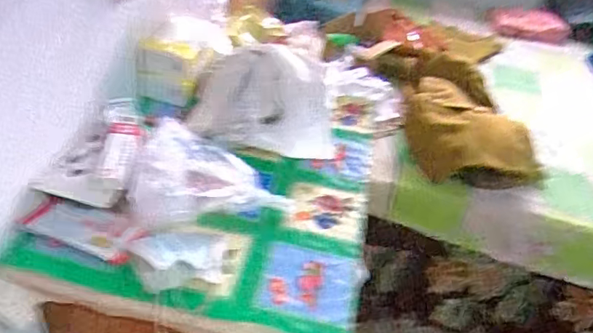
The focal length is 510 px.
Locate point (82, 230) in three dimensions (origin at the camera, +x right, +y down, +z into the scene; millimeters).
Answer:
(-298, 89, 719)

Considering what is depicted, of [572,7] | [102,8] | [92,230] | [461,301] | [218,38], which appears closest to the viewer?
[92,230]

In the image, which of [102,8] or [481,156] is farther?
[481,156]

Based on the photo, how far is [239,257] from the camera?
715 millimetres

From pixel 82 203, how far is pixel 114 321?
0.175m

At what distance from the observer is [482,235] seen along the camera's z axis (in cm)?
124.4

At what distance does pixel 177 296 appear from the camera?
66.0 cm

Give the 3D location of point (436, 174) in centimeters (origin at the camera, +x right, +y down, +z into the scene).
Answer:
(34.4, 2.0, 124.5)

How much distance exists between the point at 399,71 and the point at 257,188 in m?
0.906

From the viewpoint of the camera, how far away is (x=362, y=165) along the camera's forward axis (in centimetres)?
93.6

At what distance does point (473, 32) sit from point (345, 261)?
54.11 inches

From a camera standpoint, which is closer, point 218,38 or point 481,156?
point 218,38

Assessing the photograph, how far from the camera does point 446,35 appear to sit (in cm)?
180.9

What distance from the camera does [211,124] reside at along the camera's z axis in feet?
3.017

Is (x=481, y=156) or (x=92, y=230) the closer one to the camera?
(x=92, y=230)

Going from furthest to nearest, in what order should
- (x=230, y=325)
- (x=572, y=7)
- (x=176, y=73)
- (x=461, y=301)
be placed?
(x=572, y=7)
(x=461, y=301)
(x=176, y=73)
(x=230, y=325)

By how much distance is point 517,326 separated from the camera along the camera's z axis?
138.8 centimetres

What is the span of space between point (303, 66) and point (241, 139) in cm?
26.0

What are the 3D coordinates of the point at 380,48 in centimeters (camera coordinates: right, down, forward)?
(25.0, -35.0, 150.0)

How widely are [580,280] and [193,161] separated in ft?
3.410

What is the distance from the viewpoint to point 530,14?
73.31 inches

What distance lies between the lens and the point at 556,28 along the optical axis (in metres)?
1.859

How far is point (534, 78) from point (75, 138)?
150.5 centimetres
